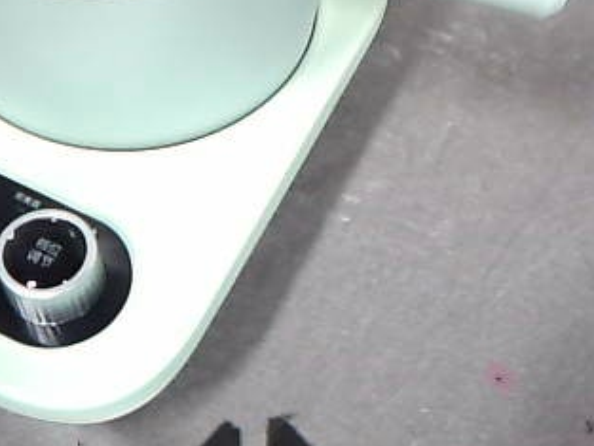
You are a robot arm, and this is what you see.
**Question:** Can you estimate how far point (353, 325) is from the small steamer at (124, 42)?
**Answer:** 5.9 inches

**Question:** Tell me which of the small steamer at (124, 42) and point (365, 304) sits nearer to the lens.
**Answer:** The small steamer at (124, 42)

**Question:** Compared to point (118, 390), how much farther from the lens is point (372, 344)?
**Answer:** 2.9 inches

**Question:** how far away is point (287, 346) from the camera in this shot
**Answer:** 13.4 inches

**Question:** Quick check: how far is point (365, 304) from point (372, 344)?
**Answer:** 0.7 inches

